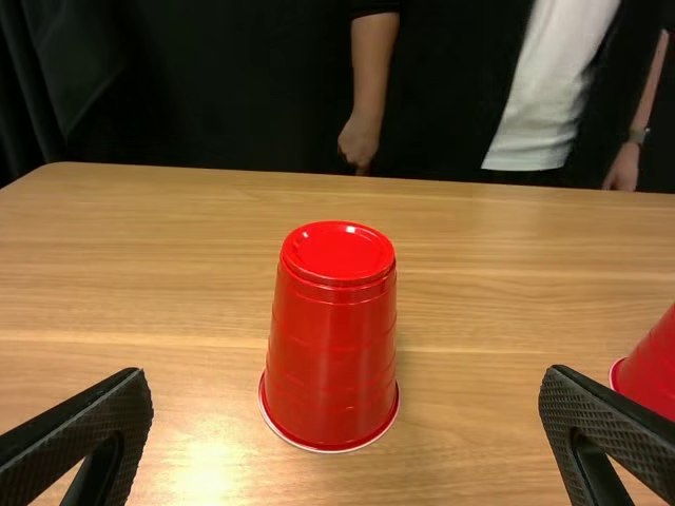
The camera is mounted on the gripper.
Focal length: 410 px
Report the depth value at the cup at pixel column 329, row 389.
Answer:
226 millimetres
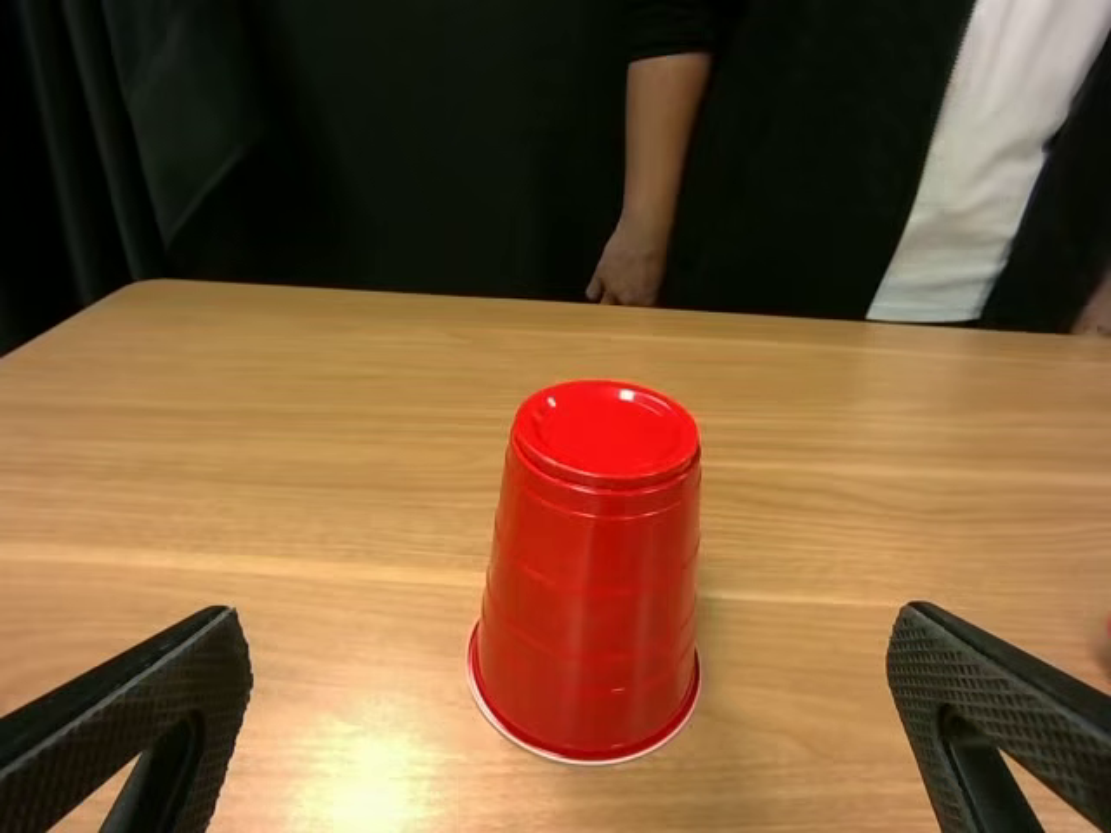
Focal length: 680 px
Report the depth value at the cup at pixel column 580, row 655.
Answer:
224 millimetres
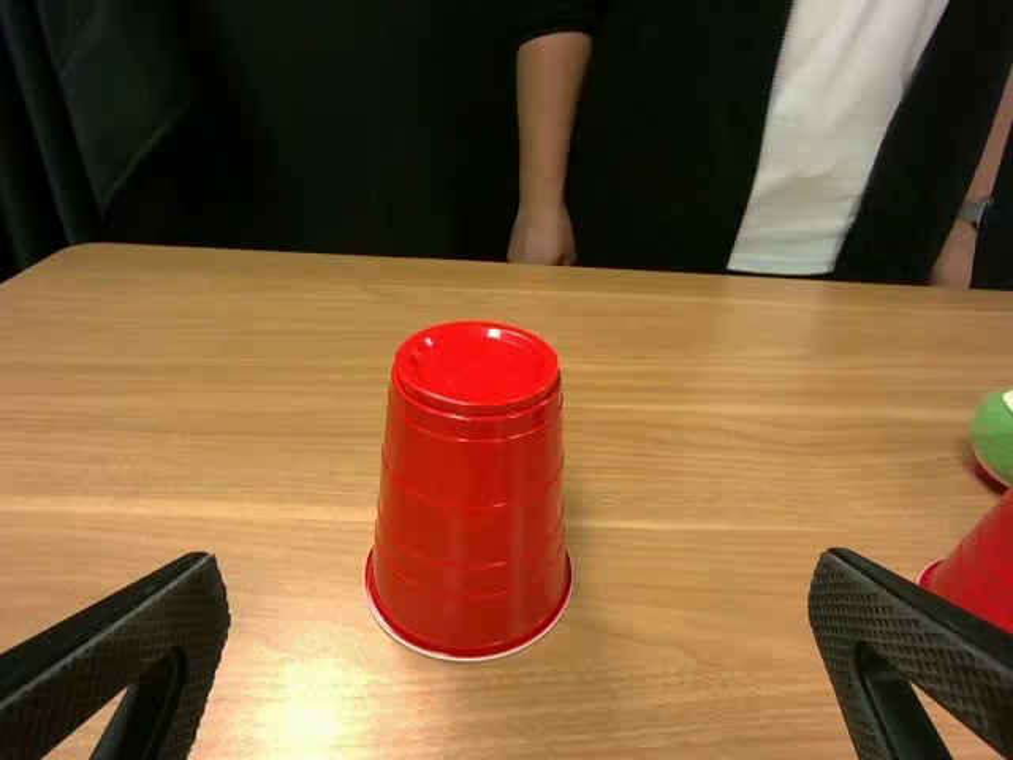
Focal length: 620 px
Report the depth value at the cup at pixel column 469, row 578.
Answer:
226 millimetres
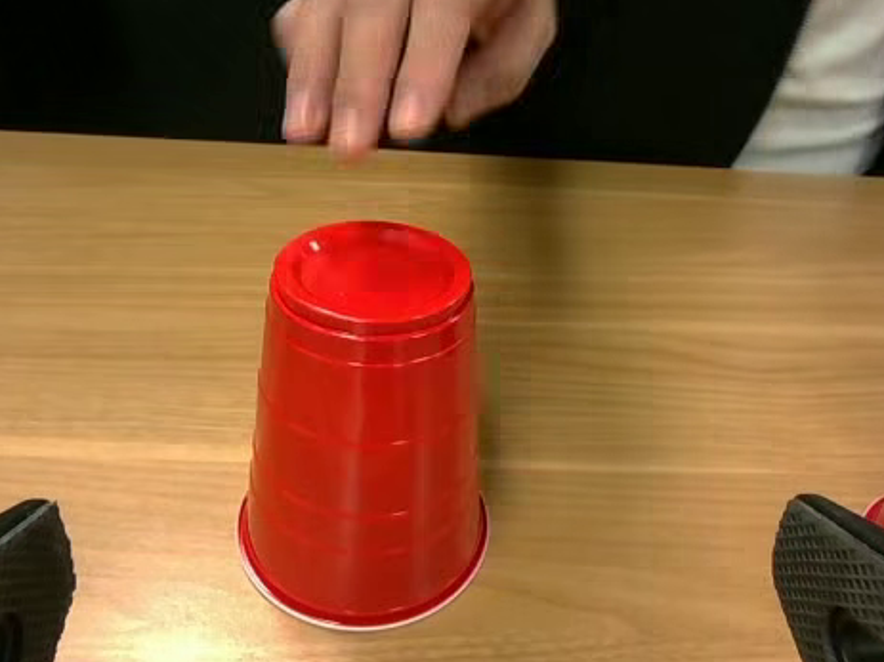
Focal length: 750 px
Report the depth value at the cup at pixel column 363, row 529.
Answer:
226 millimetres
